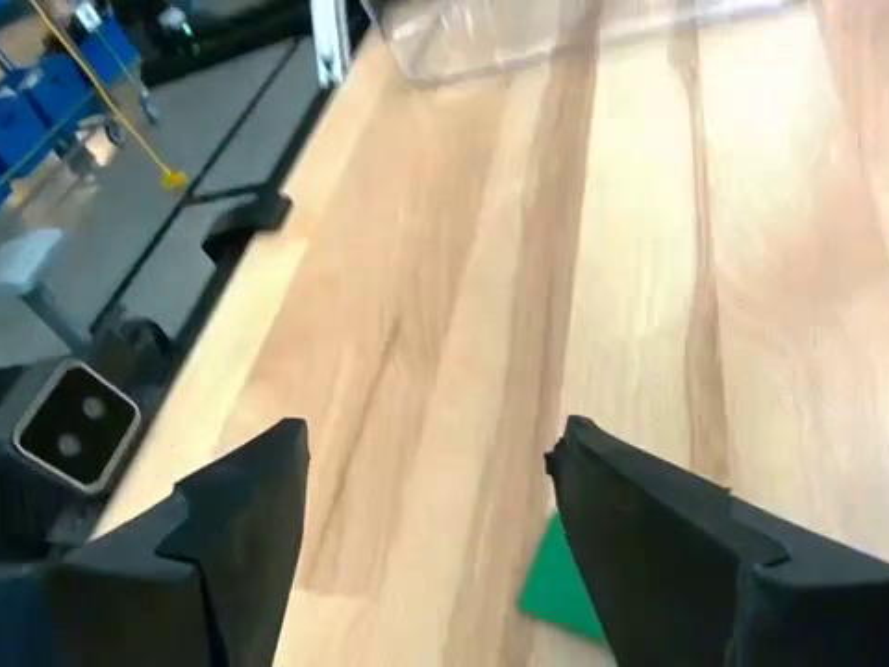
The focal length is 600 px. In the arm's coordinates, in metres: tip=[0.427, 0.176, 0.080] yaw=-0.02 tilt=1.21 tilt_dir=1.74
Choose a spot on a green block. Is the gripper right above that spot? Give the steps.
Green block: pixel (556, 601)
Where the gripper would land: (551, 596)
Error right in the picture ≈ 0.001 m
Error up in the picture ≈ -0.001 m
Picture right, in the arm's axes = (cos(yaw), sin(yaw)) = (cos(-0.02), sin(-0.02)) = (1.000, -0.020)
Picture up, in the arm's axes = (-sin(yaw), cos(yaw)) = (0.020, 1.000)
Move = error right × picture right + error up × picture up = 0.001 × (1.000, -0.020) + (-0.001) × (0.020, 1.000) = (0.001, -0.001) m
Target = tip + move = (0.427, 0.176) + (0.001, -0.001) = (0.428, 0.175) m
Length of the move = √(0.001² + (-0.001)²) = 0.001 m
Lined up (within 0.02 m)? 0.001 < 0.02, so yes
